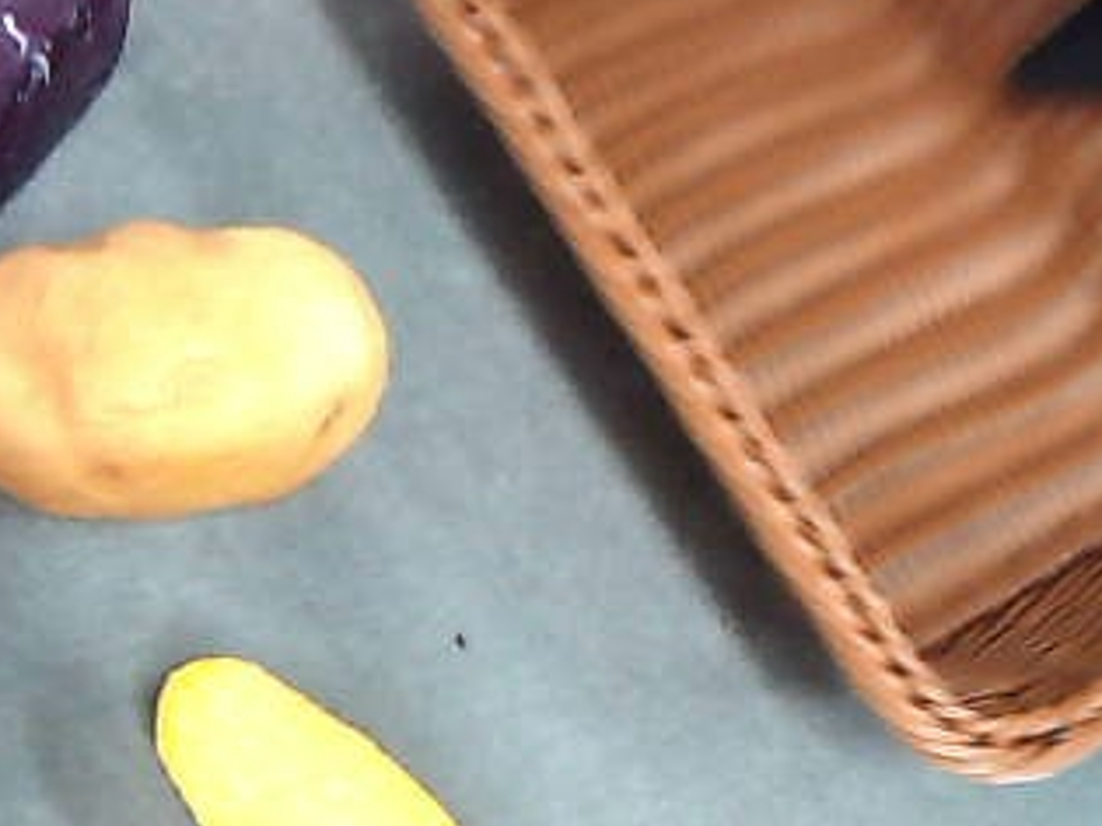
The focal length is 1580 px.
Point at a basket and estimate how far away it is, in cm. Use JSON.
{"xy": [1054, 390], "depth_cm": 46.0}
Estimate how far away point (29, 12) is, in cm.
36.2
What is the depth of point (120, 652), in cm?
35.0
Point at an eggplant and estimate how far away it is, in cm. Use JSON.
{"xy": [5, 54], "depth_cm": 35.7}
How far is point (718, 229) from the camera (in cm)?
45.1
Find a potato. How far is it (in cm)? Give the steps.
Pixel: (145, 369)
Edges: (159, 225), (159, 516)
Apparent span = 516 - 225 = 291 px
Actual span ~ 6.1 cm
Distance from the camera = focal length * actual span / apparent span = 1580 * 6.1 / 291 = 33.1 cm
